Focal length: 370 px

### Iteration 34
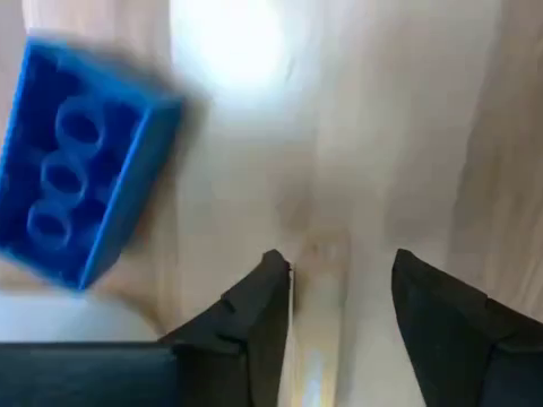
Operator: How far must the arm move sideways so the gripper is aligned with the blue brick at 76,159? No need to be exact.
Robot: 0.07 m to the left
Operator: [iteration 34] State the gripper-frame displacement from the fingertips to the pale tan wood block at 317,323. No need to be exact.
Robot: 0.01 m to the left, 0.03 m down, 0.01 m forward

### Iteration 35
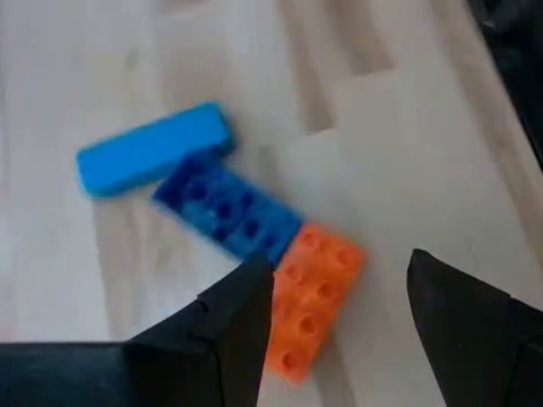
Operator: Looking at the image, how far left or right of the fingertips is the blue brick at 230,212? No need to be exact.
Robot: 0.04 m to the left
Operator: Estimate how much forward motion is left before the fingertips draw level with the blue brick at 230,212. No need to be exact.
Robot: 0.06 m

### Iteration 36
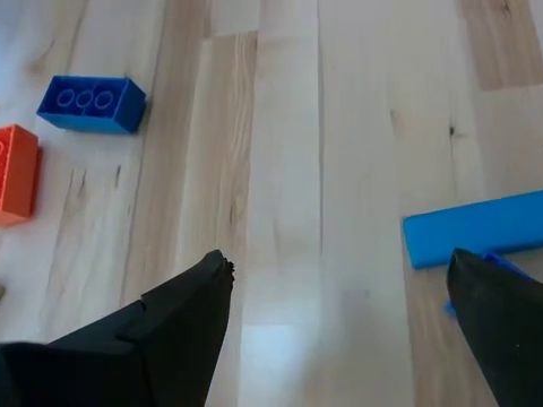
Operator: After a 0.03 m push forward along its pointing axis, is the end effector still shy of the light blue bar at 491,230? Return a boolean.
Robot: true
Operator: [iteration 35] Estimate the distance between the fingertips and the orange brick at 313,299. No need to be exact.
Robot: 0.05 m
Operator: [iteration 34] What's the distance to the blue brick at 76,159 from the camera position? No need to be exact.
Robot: 0.10 m
